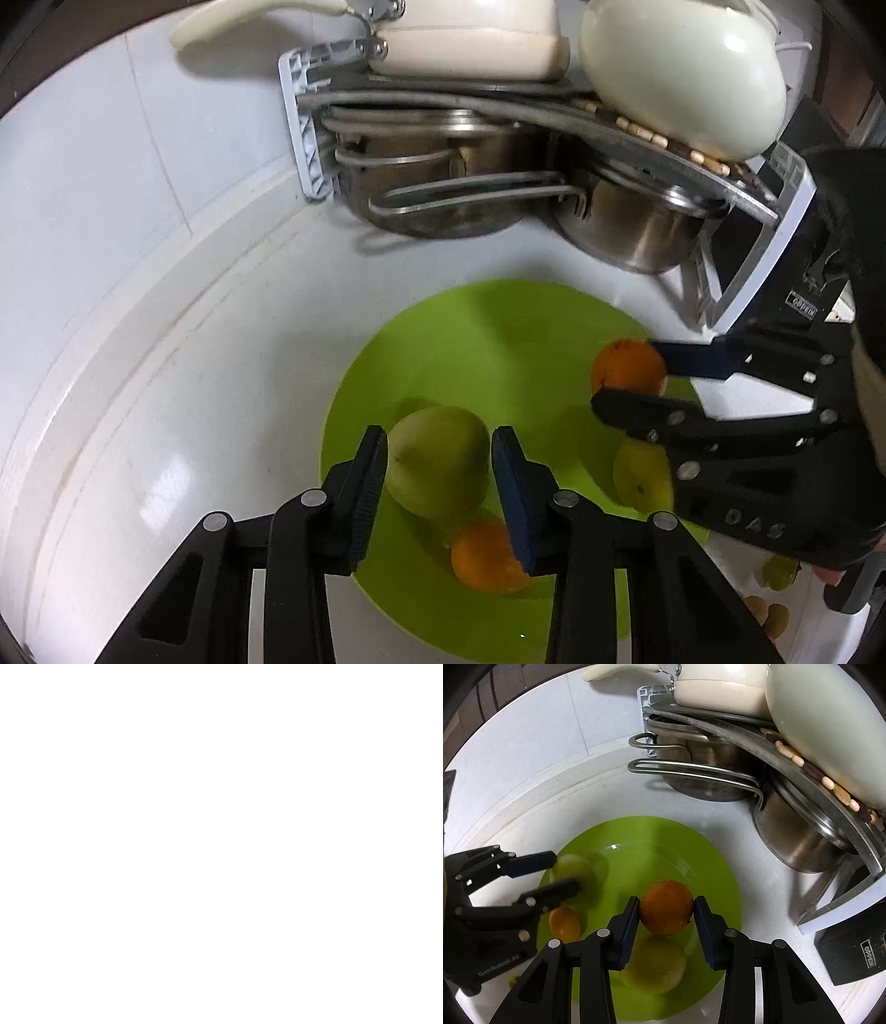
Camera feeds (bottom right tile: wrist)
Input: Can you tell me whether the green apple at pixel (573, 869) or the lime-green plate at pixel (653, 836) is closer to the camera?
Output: the green apple
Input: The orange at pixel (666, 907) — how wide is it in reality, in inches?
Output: 1.4 inches
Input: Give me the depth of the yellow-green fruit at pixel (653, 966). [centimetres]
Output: 9.3 centimetres
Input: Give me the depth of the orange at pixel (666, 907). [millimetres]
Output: 102 millimetres
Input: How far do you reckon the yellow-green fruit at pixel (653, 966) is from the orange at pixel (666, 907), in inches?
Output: 1.6 inches
